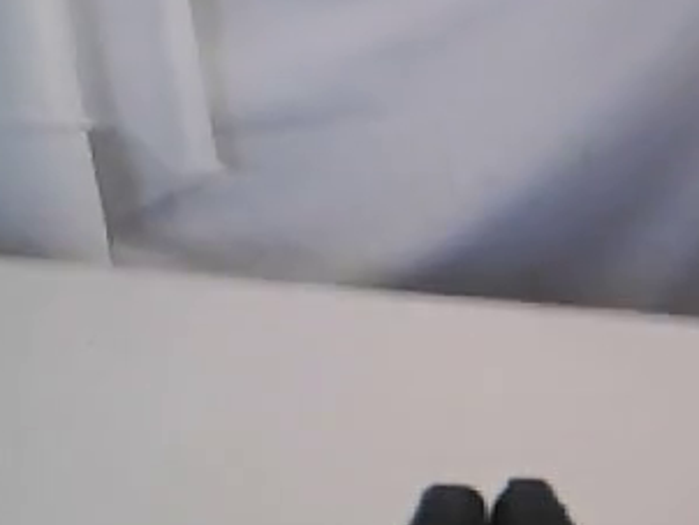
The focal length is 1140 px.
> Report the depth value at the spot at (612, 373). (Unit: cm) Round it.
62 cm
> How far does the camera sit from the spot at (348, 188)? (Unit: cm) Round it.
89 cm
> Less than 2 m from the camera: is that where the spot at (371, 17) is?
yes
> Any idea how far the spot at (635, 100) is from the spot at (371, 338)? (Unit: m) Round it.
0.29 m
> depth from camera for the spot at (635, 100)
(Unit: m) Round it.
0.81 m
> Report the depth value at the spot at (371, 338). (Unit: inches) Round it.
26 in
